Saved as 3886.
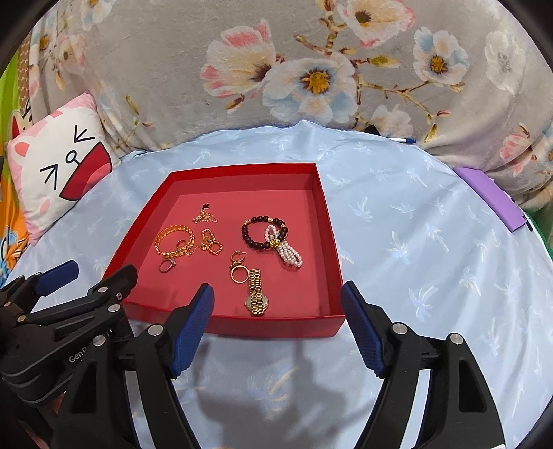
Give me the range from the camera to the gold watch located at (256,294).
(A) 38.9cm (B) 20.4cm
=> (B) 20.4cm
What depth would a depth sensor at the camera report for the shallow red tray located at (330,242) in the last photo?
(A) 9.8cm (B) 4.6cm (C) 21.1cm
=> (C) 21.1cm
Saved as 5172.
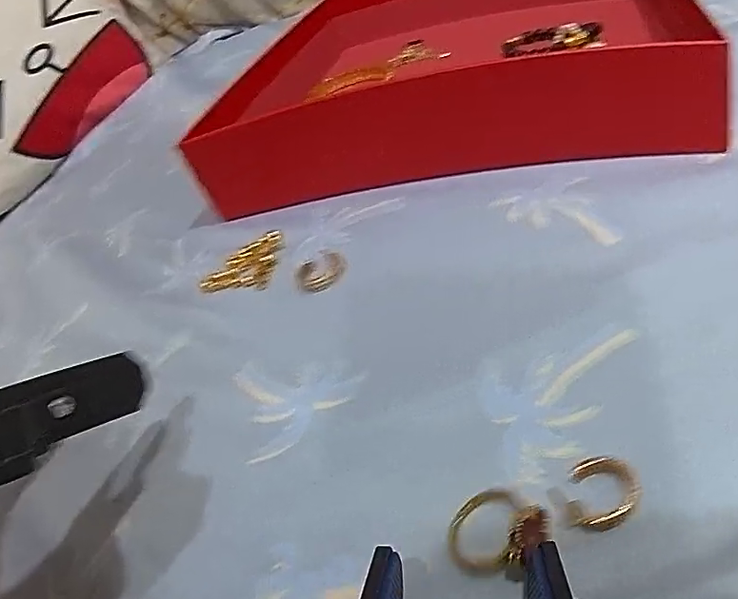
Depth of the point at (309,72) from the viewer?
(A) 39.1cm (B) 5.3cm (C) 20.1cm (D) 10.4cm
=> (A) 39.1cm
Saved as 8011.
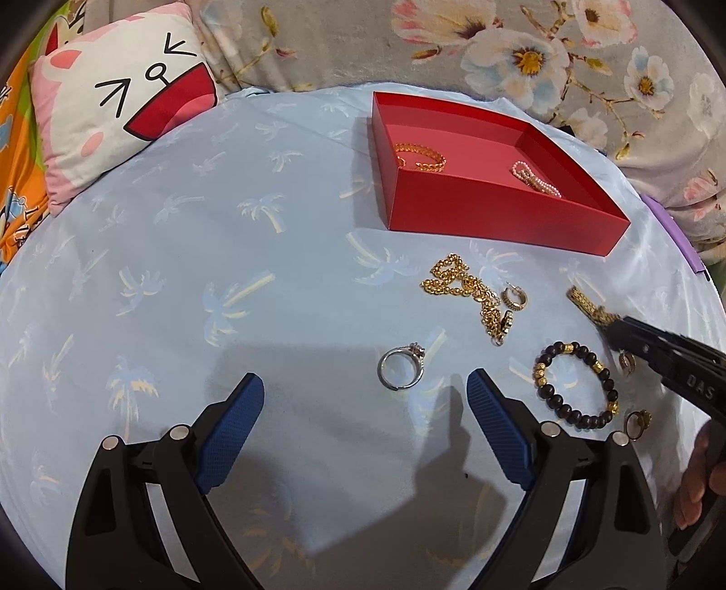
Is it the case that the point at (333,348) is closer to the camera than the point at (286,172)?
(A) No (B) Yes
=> (B) Yes
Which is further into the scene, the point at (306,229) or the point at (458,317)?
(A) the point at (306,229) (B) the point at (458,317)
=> (A) the point at (306,229)
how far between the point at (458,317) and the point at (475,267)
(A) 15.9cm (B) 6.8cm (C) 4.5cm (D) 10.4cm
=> (C) 4.5cm
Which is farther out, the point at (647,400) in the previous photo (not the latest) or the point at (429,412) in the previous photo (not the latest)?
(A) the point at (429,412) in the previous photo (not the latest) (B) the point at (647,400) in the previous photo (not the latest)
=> (A) the point at (429,412) in the previous photo (not the latest)
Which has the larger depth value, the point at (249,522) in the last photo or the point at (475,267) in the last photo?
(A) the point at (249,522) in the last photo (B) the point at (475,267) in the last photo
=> (B) the point at (475,267) in the last photo
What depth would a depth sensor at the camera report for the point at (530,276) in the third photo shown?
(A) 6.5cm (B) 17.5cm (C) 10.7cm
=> (B) 17.5cm
